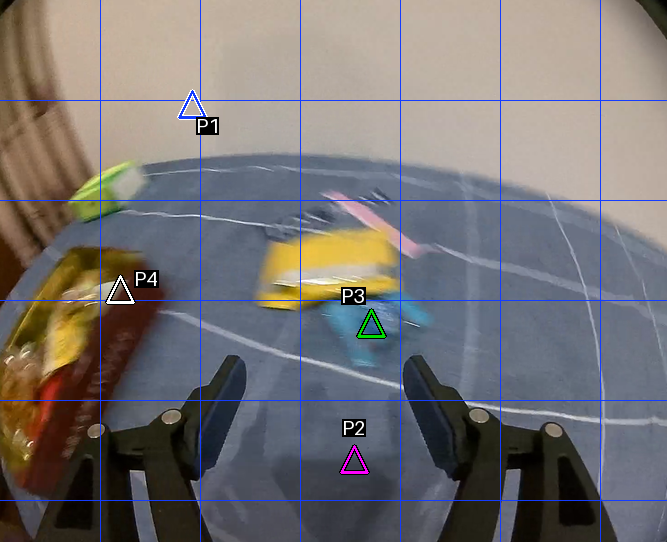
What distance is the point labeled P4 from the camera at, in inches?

6.7 inches

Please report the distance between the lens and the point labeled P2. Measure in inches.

5.2 inches

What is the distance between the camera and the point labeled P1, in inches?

15.6 inches

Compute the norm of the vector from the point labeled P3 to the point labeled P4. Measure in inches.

7.4 inches

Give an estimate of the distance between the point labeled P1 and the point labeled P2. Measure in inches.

21.8 inches

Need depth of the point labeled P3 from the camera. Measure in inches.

6.7 inches

